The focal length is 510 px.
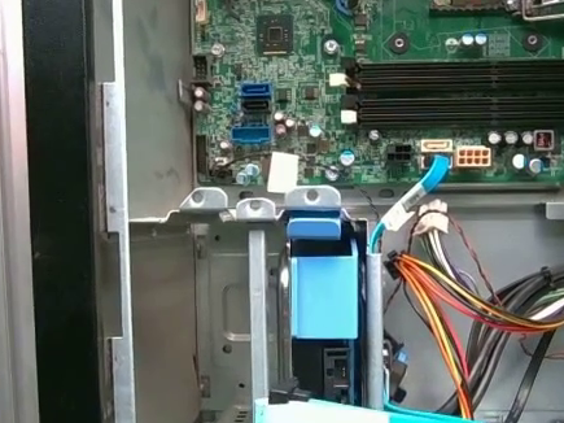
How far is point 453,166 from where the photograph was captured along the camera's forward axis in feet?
0.966

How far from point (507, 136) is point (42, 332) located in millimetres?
250

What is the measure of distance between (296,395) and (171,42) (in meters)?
0.203

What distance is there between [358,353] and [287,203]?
5.6 centimetres

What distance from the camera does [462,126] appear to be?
0.961 feet

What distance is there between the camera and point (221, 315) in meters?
0.326

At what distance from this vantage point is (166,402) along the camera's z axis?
25.0cm

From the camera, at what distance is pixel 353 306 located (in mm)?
161

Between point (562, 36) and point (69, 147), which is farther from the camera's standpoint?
point (562, 36)

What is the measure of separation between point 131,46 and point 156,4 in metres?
0.046

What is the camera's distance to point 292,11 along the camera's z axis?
0.311 meters

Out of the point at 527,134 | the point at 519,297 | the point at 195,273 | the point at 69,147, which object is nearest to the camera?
the point at 69,147

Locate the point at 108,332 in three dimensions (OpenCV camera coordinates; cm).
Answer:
(-5.3, 3.7, 15.8)

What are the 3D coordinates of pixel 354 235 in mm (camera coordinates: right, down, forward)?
(24, 8, 166)

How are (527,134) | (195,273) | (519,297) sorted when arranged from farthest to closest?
(195,273), (527,134), (519,297)

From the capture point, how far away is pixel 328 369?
0.166 m

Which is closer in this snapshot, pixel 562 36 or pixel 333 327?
pixel 333 327

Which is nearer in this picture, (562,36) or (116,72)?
(116,72)

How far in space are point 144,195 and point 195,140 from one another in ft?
0.287

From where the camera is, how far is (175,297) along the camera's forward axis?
28.3 cm

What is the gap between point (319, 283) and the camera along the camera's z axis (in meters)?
0.163

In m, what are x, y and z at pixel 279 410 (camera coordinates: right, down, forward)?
(-0.001, 0.059, 0.148)

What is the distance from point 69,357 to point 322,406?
0.252 ft
